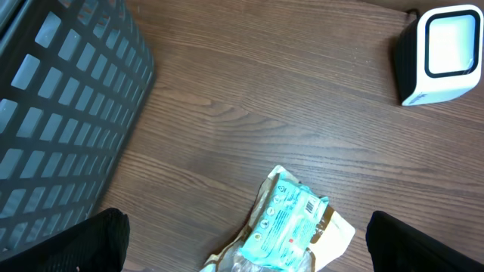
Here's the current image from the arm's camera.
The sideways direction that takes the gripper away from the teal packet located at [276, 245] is left.
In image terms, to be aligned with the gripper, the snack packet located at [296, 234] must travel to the left.
